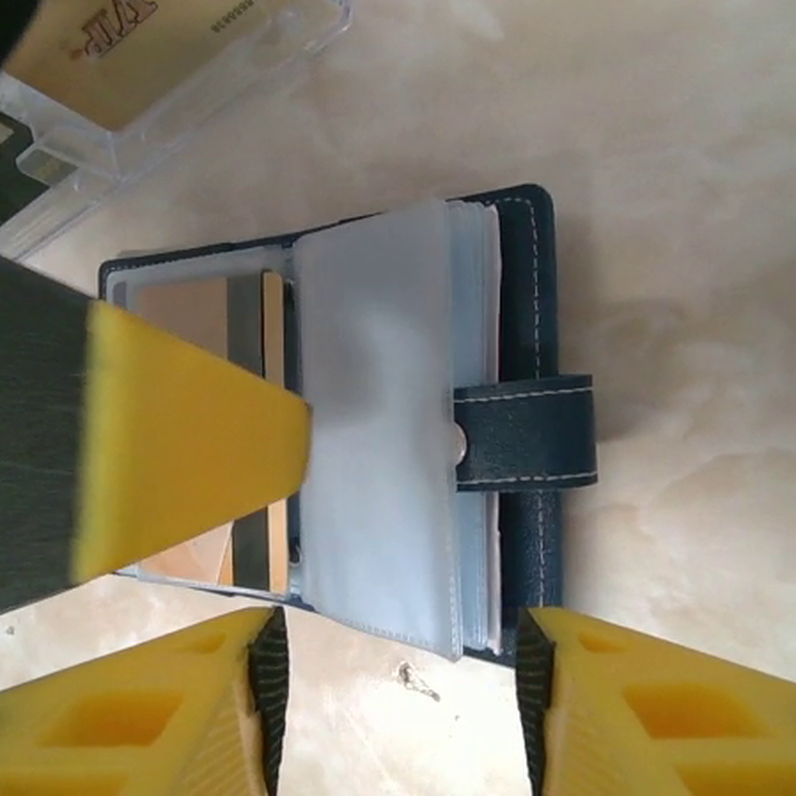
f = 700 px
Q1. From the camera's view, to reach the gold card at (133, 16), which way must the card holder at (488, 566) travel horizontally?
A1. left

Q2. If the camera-carrying gripper advances 6 cm, do the fingertips travel past the point even with the gold card at (133, 16)?
A2. No

Q3. In the photo, compared with the card holder at (488, 566), is the gold card at (133, 16) down or up?
A3. up

